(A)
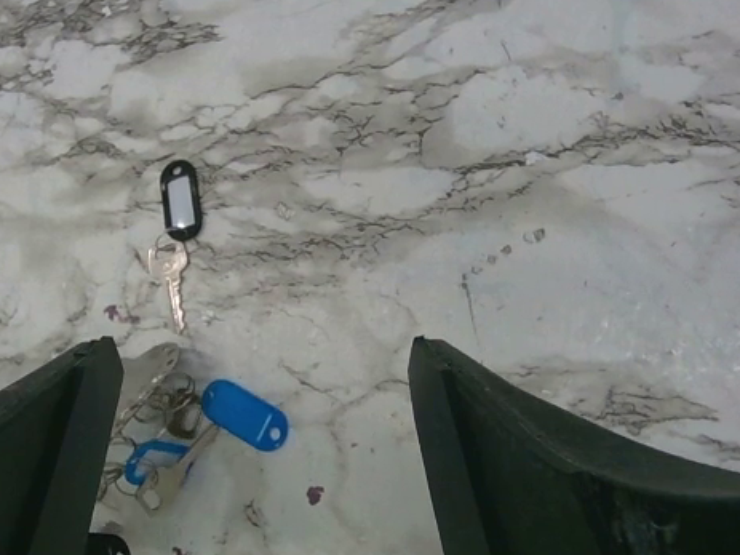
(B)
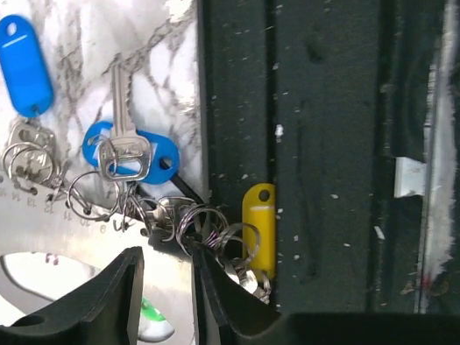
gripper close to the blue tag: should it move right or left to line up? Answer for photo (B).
left
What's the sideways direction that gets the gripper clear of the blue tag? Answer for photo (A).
right
